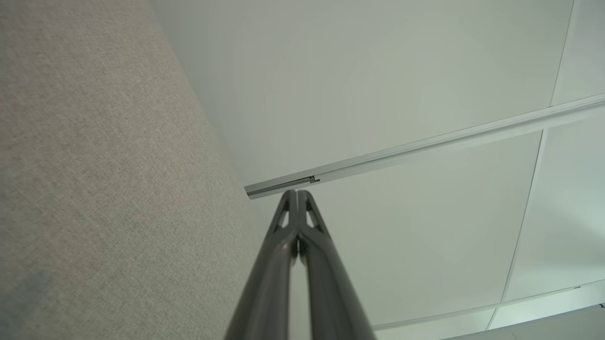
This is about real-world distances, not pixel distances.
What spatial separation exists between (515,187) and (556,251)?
536mm

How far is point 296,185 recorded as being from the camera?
2.597 feet

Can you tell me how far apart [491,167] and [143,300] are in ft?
3.23

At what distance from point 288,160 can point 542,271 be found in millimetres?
1358

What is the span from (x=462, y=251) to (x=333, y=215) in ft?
1.95

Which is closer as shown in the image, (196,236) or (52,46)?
(52,46)

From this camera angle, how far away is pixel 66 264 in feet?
0.43

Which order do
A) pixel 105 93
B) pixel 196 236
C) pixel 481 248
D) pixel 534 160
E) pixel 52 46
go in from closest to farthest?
pixel 52 46, pixel 105 93, pixel 196 236, pixel 534 160, pixel 481 248

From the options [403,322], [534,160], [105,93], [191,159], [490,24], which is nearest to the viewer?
[105,93]

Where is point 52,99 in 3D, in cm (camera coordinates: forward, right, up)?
(14.6, -16.7, 5.4)

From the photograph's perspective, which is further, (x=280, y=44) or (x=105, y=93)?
(x=280, y=44)

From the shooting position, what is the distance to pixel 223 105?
2.100 ft

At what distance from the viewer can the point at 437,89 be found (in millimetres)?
642

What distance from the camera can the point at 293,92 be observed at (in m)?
0.63

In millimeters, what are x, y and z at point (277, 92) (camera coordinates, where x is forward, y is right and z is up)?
(629, -67, 240)

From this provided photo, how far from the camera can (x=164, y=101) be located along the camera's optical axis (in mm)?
272

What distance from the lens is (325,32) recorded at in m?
0.56

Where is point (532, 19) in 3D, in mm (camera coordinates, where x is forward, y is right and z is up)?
(551, 591, 413)

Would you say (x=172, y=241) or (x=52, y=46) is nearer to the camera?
(x=52, y=46)

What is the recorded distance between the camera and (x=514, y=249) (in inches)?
38.33

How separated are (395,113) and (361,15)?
0.27 meters

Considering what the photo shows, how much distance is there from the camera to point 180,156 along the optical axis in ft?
0.89

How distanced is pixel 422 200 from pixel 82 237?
2.966ft
